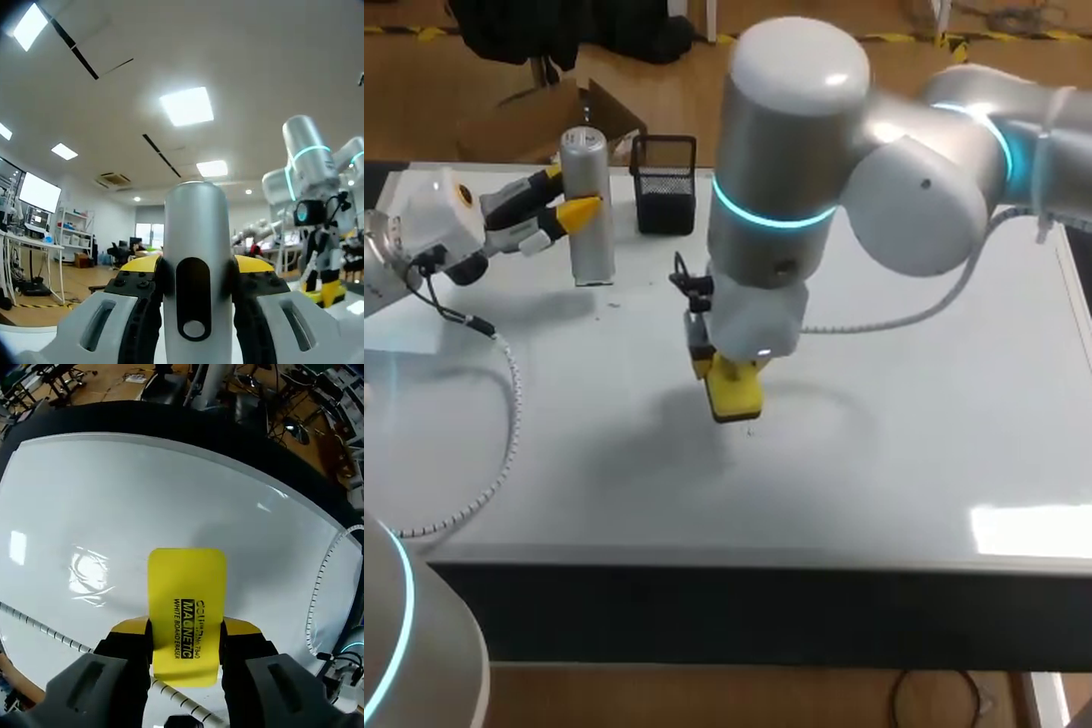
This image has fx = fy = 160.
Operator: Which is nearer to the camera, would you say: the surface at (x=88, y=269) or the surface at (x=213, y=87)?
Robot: That's the surface at (x=213, y=87).
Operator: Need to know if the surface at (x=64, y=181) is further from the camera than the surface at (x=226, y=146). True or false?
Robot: true
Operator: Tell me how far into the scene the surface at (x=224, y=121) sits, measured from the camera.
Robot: About 224 centimetres.
